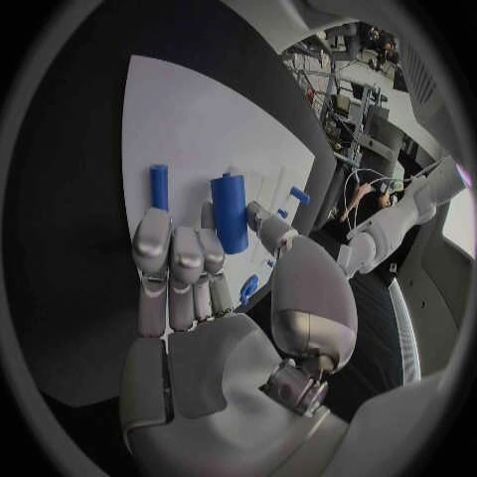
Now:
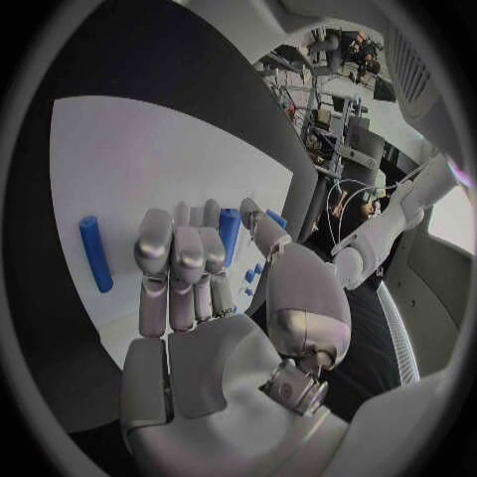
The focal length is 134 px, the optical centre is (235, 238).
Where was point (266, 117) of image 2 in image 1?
[294, 102]
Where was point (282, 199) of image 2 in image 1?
[305, 178]
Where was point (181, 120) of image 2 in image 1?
[232, 99]
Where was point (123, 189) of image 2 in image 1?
[184, 148]
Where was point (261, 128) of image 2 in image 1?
[290, 112]
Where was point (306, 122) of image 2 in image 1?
[325, 108]
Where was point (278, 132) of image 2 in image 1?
[303, 116]
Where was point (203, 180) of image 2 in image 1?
[245, 150]
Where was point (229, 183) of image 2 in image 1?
[263, 156]
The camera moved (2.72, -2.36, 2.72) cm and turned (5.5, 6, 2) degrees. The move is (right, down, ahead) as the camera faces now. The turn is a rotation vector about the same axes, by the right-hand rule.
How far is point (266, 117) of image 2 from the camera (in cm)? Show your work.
Match in image 1: (294, 102)
Lens distortion: too large to triangulate
Depth ≈ 17.0 cm
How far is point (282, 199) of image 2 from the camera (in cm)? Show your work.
Match in image 1: (305, 178)
Lens distortion: too large to triangulate
Depth ≈ 31.9 cm
